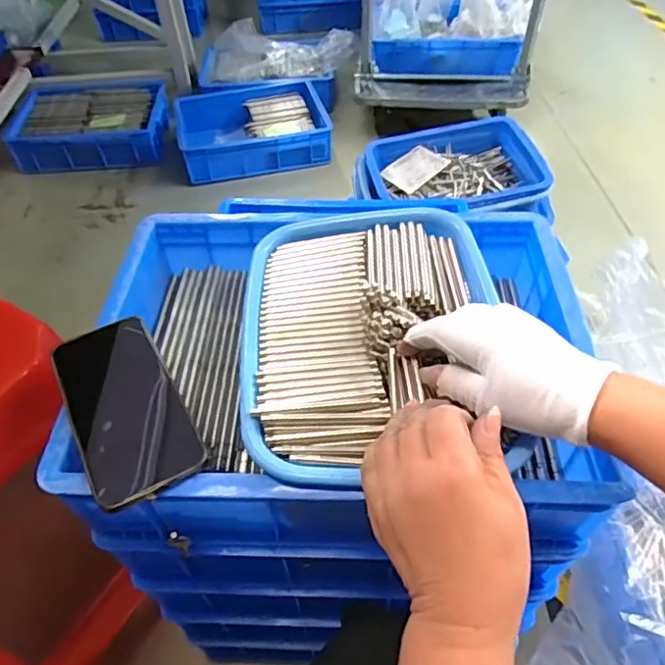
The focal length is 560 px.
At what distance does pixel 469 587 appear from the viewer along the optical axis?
0.288 m

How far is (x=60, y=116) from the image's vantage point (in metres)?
1.607

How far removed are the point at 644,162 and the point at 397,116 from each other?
0.675 metres

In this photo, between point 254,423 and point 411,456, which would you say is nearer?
point 411,456

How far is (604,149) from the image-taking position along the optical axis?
153.2 centimetres

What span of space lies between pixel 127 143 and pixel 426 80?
2.679 ft

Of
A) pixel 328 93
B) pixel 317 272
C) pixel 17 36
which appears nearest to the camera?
pixel 317 272

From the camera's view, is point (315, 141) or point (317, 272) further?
point (315, 141)

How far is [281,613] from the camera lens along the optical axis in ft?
1.965

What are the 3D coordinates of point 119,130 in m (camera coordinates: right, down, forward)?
(-0.575, -0.543, 1.518)

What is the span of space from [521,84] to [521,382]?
1.312 metres

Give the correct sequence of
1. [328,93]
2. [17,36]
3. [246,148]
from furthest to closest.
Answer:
[17,36], [328,93], [246,148]

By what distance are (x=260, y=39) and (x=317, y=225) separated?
4.617 ft

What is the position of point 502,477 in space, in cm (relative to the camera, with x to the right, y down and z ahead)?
(9.8, 8.3, 32.4)

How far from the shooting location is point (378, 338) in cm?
44.6

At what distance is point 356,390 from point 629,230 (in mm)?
1161

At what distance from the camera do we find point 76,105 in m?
1.629

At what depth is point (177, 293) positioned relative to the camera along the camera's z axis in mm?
584

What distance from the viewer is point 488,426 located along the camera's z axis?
340mm

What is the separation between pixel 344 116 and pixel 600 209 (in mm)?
774

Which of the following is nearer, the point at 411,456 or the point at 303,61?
the point at 411,456

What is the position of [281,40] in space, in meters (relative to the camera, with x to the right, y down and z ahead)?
(-0.157, -0.891, 1.722)

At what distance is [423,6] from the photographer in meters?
1.538
